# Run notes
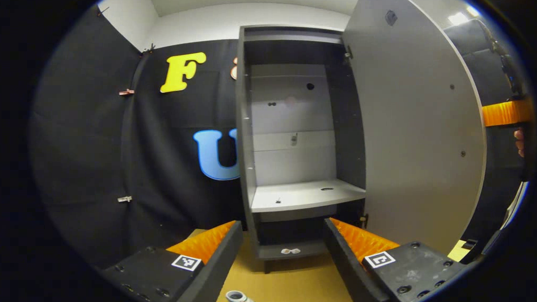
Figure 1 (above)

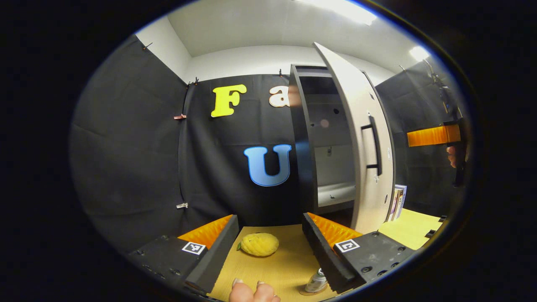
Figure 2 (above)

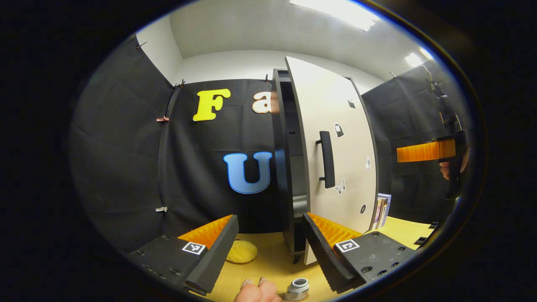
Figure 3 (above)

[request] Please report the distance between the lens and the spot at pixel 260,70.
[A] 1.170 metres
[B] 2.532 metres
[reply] A
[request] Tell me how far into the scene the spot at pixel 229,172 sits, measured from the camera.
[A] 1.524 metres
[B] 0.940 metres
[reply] B
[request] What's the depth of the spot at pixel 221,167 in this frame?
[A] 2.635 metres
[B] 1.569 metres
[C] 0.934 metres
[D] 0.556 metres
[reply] C
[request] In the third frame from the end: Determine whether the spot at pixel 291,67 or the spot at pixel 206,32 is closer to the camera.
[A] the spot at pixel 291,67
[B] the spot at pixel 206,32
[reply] A
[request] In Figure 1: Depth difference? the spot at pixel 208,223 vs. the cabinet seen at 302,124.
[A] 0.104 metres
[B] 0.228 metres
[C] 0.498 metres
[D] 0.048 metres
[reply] B
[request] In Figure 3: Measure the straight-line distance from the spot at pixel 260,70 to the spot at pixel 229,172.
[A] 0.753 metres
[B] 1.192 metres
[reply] B
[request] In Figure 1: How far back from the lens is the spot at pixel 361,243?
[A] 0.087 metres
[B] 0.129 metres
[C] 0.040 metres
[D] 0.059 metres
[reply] A
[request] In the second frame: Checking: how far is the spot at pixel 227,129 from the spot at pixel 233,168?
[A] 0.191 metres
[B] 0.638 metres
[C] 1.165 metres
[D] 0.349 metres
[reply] D
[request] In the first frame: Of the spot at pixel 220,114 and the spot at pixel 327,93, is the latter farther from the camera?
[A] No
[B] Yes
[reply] A
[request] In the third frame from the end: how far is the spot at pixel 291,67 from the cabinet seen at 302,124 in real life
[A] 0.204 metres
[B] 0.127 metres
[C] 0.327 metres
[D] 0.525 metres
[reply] C
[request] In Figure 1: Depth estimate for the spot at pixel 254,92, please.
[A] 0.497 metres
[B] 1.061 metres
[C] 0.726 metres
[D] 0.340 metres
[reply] C
